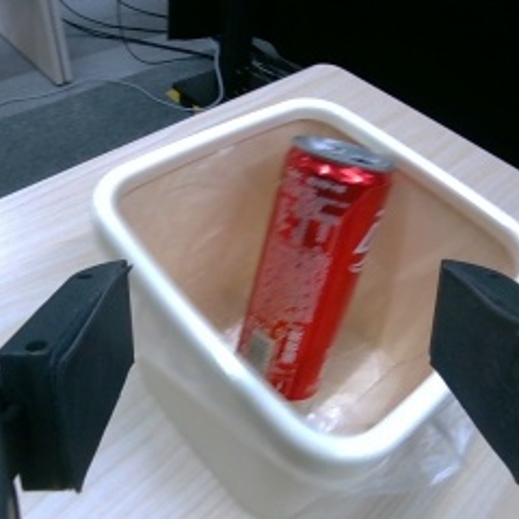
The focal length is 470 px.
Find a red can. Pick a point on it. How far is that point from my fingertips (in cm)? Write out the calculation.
Where the fingertips would meet: at (288, 291), depth ≈ 11.4 cm
Red can: at (336, 178), depth ≈ 22.0 cm
Forward = object depth - fingertip depth = 22.0 - 11.4 = 10.6 cm
Right of the fingertips ≈ 3.1 cm
Down from the fingertips ≈ -4.6 cm
Total distance = √(forward² + right² + down²) = √(10.6² + 3.1² + (-4.6)²) = 12.0 cm
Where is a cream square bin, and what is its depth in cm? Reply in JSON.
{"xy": [182, 200], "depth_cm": 24.9}
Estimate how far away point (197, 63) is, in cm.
183.2
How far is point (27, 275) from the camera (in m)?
0.350
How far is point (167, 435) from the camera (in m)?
0.287
